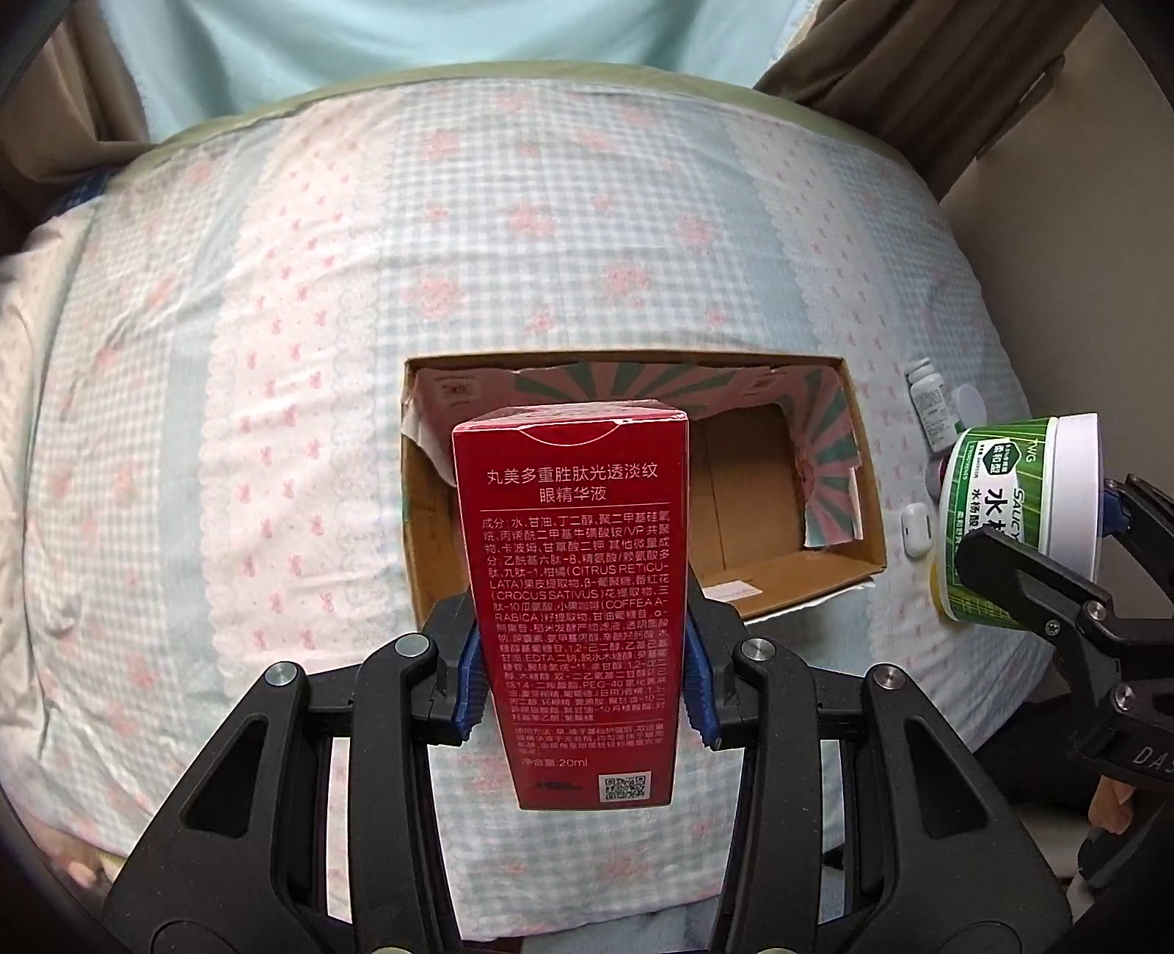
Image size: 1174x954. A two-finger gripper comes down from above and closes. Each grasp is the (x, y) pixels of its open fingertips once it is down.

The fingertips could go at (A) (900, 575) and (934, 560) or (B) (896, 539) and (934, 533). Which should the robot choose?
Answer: B

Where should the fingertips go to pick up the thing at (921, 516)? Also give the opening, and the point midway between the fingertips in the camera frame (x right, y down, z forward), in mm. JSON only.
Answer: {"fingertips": [[904, 493], [926, 564]], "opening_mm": 89, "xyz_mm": [355, 86, 387]}

